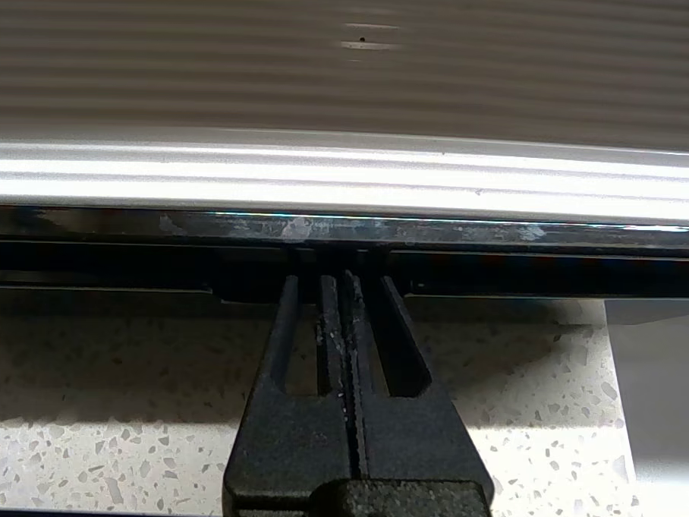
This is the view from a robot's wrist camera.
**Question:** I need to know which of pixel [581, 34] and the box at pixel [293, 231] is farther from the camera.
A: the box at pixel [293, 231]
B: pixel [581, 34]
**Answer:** B

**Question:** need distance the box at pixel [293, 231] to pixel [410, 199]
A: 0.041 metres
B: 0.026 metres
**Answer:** B

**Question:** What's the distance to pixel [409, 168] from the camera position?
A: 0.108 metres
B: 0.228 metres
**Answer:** A

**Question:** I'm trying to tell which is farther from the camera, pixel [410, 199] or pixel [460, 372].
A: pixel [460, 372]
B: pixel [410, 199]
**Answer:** A

